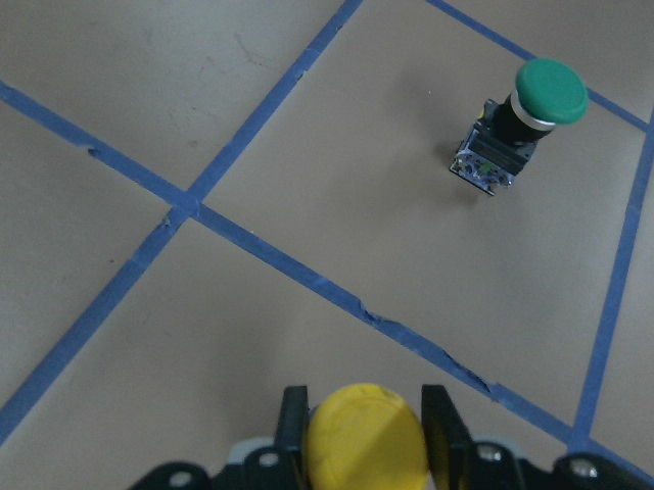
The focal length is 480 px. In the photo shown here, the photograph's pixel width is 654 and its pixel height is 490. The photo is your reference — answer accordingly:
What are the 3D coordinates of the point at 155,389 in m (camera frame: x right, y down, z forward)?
(-0.078, 0.065, 0.215)

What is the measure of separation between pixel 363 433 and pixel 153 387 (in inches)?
4.54

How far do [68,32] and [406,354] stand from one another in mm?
267

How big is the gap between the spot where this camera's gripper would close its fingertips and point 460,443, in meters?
0.046

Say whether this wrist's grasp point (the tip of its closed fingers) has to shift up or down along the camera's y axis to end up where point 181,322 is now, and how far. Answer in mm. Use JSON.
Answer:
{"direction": "up", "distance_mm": 21}

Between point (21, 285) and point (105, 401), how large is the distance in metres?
0.068

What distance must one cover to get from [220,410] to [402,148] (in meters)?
0.183

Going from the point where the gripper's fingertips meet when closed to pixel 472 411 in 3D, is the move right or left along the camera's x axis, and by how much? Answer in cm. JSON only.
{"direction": "right", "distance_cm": 6.1}

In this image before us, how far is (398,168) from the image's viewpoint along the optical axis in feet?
0.945

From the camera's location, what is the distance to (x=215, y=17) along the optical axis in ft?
0.998

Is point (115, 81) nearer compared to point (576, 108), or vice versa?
point (576, 108)

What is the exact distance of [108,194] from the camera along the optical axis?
0.245 meters

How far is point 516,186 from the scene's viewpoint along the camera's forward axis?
30.1cm

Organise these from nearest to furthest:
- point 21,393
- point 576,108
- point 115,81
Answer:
point 21,393 < point 576,108 < point 115,81

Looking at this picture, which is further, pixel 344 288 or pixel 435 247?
pixel 435 247

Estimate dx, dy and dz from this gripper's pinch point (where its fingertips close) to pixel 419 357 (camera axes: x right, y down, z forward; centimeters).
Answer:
(3.5, 0.1, 8.5)

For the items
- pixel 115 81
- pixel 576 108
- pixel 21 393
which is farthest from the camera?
pixel 115 81

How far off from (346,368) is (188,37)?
0.723ft

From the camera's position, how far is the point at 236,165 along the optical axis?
266 mm

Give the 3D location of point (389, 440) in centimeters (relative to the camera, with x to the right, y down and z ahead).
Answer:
(1.8, 5.8, 14.2)

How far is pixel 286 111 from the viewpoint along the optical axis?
28.7cm

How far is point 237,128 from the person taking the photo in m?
0.276

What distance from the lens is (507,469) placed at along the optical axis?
107 mm

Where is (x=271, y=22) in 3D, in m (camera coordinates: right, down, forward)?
(-0.038, -0.146, 0.312)

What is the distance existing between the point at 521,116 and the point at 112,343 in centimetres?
22.6

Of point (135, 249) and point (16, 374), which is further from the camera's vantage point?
point (135, 249)

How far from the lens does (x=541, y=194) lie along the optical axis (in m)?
0.303
